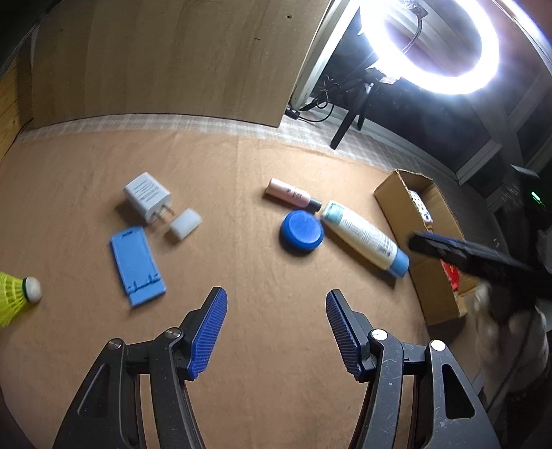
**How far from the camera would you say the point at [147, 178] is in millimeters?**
187

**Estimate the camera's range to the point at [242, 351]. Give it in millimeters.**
164

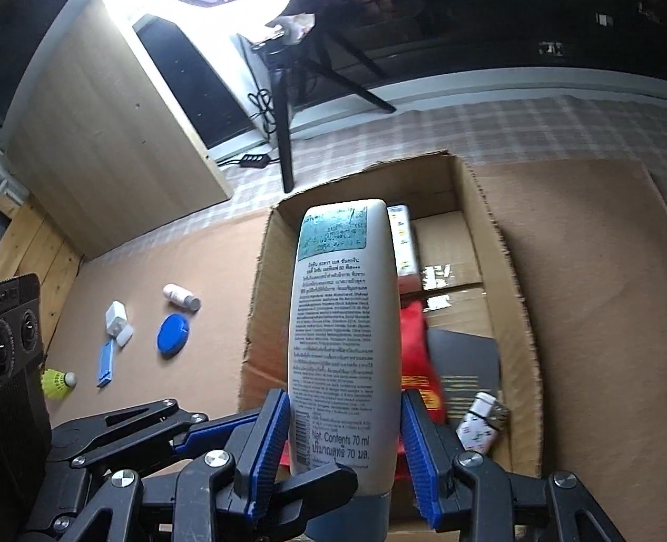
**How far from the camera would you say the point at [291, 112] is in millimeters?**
450

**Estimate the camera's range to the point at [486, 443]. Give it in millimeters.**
149

